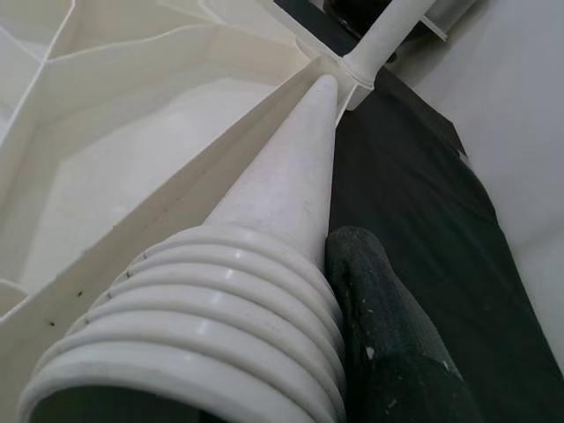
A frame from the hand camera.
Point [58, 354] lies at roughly 0.061 m from the camera.
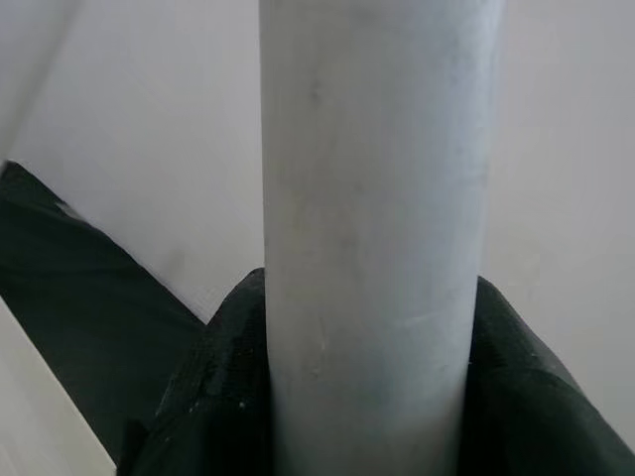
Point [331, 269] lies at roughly 0.055 m from the camera.
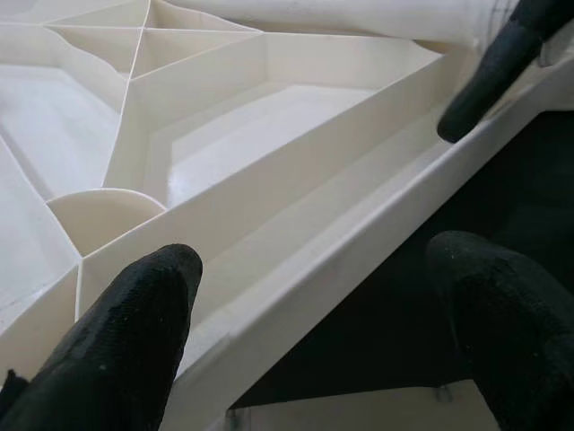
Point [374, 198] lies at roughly 0.190 m from the camera.
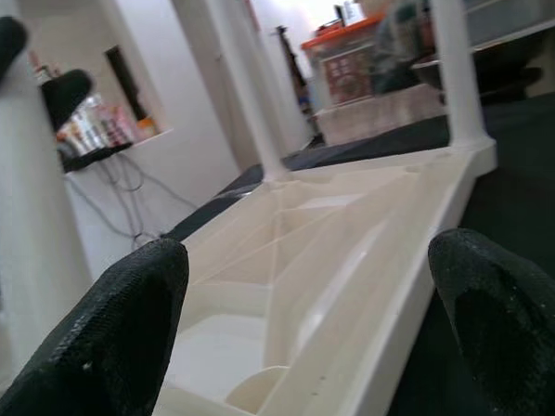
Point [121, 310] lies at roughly 0.068 m from the camera.
